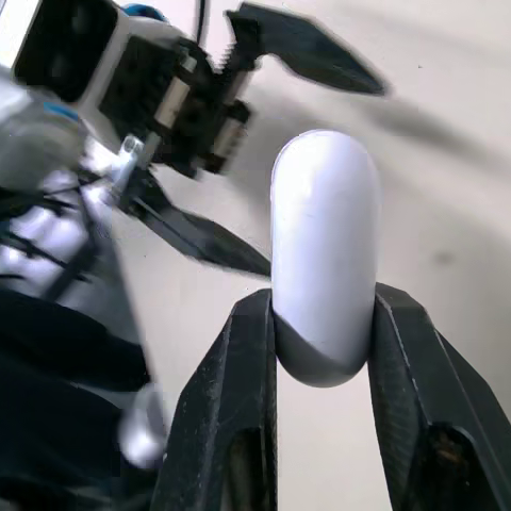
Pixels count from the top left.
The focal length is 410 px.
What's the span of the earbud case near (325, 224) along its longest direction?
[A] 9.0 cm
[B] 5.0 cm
B

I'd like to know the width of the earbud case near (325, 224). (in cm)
2.0 cm.

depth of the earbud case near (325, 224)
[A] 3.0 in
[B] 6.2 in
A

